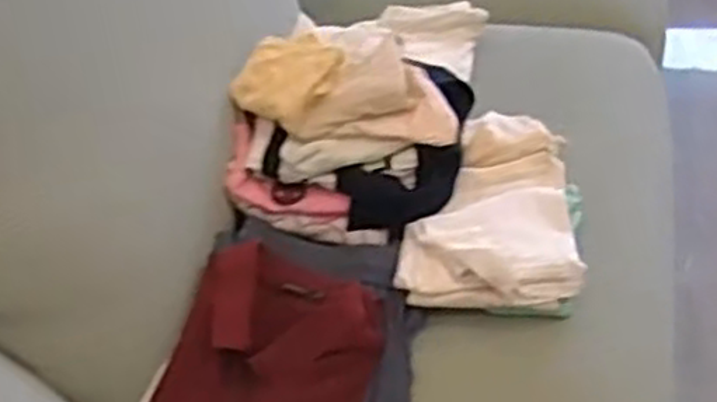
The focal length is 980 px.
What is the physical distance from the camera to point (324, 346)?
3.303 feet

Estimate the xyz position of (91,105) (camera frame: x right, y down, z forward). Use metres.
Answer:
(-0.336, -0.120, 1.290)

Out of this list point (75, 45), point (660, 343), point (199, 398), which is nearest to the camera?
point (199, 398)

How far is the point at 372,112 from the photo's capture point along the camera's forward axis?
3.697 feet

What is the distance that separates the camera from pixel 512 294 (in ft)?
3.319

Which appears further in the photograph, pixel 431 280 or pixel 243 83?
pixel 243 83

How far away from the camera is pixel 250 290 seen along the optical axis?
1.068m

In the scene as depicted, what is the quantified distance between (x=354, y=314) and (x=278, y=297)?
0.306 feet

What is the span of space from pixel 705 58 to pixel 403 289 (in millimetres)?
1449

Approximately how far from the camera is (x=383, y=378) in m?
1.007

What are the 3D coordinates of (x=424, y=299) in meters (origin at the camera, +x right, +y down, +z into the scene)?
(0.071, 0.105, 1.048)

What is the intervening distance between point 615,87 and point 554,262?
14.44 inches

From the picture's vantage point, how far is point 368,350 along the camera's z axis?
3.299 feet

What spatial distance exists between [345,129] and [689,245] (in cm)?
94.5

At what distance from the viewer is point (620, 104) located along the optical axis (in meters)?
1.283

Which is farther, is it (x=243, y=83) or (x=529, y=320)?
(x=243, y=83)

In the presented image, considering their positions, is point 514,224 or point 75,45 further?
point 75,45

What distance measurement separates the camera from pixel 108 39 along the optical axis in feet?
4.220

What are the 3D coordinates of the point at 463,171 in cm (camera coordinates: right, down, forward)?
(12.4, -3.4, 114.2)

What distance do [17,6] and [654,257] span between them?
84.3 cm

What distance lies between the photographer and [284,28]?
4.635 feet

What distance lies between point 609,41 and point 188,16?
1.844 ft

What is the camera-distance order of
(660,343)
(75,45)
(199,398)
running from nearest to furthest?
(199,398) < (660,343) < (75,45)
